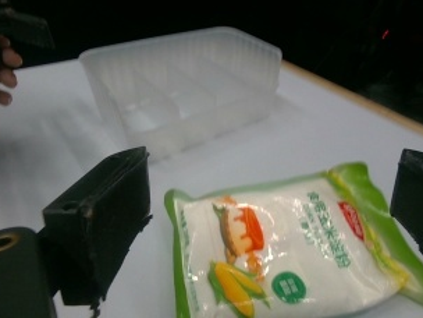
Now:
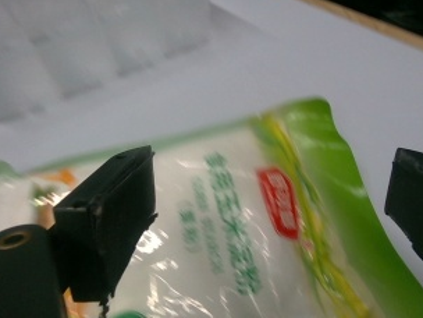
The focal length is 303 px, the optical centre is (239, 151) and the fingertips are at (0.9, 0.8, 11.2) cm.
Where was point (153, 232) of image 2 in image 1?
[288, 233]
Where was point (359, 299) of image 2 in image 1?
[402, 270]
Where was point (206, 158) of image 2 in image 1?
[309, 194]
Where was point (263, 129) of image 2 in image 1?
[332, 179]
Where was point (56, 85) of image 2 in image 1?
[182, 143]
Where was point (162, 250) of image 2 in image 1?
[294, 243]
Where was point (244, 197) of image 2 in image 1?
[333, 216]
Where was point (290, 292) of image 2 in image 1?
[366, 266]
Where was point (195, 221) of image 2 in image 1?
[309, 228]
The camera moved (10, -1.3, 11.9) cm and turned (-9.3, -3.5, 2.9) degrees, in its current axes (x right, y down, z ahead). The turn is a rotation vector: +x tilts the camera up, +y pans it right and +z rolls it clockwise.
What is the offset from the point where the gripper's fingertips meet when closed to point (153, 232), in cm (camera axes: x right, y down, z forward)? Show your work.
Same point in image 1: (288, 233)
Lens distortion: small
With the camera's turn undone = (288, 233) rotated by (9.3, 3.5, -2.9) degrees = (308, 180)
Disparity in x = 308 − 153 = 155 px
Pixels from centre = 308 − 239 = 69 px
Depth = (focal length × move right − pixels from centre × move ahead) ÷ disparity = (303 × 10 − 69 × 11.9) ÷ 155 = (3030 − 821.1) ÷ 155 = 2208.9 ÷ 155 = 14.3 cm
Right of the camera = (x − centre x) × depth ÷ focal length = (153 − 239) × 14.3 ÷ 303 = -4.1 cm
Down from the camera = (y − centre y) × depth ÷ focal length = (232 − 151) × 14.3 ÷ 303 = 3.8 cm
From the fingertips = (right, down, depth) − fingertips = (-4.1, 3.8, 14.3) − (0.9, 0.8, 11.2) = (-5.0, 3.0, 3.1) cm
Would closing now pinch that exact spot? no
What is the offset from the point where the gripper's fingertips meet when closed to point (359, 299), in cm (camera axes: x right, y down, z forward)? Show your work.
Same point in image 1: (402, 270)
Lens distortion: small
With the camera's turn undone = (402, 270) rotated by (9.3, 3.5, -2.9) degrees = (423, 211)
Disparity in y = 211 − 299 = -88 px
Pixels from centre = 211 − 151 = 60 px
Depth = (focal length × move down − pixels from centre × move ahead) ÷ disparity = (303 × (-1.3) − 60 × 11.9) ÷ (-88) = (-393.9 − 714) ÷ (-88) = -1107.9 ÷ (-88) = 12.6 cm
Right of the camera = (x − centre x) × depth ÷ focal length = (359 − 239) × 12.6 ÷ 303 = 5.0 cm
Down from the camera = (y − centre y) × depth ÷ focal length = (299 − 151) × 12.6 ÷ 303 = 6.2 cm
From the fingertips = (right, down, depth) − fingertips = (5.0, 6.2, 12.6) − (0.9, 0.8, 11.2) = (4.1, 5.4, 1.4) cm
Would closing now pinch that exact spot? no
